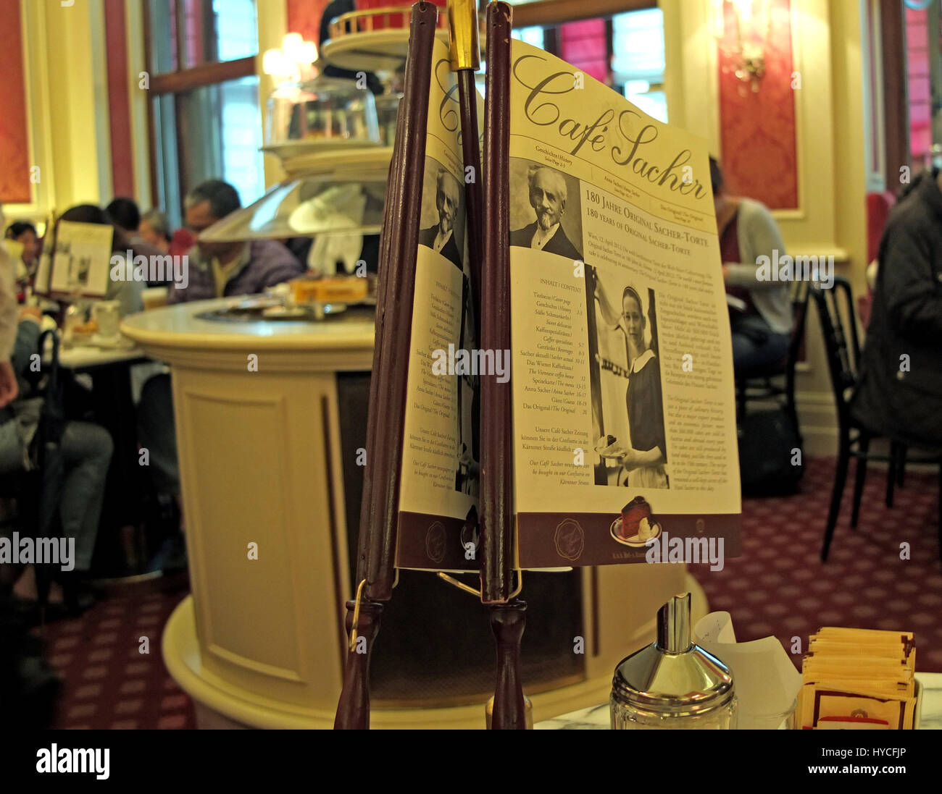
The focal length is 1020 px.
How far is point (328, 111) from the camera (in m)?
2.49
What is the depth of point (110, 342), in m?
3.67
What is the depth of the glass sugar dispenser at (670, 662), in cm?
63.1
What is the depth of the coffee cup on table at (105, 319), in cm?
377.7
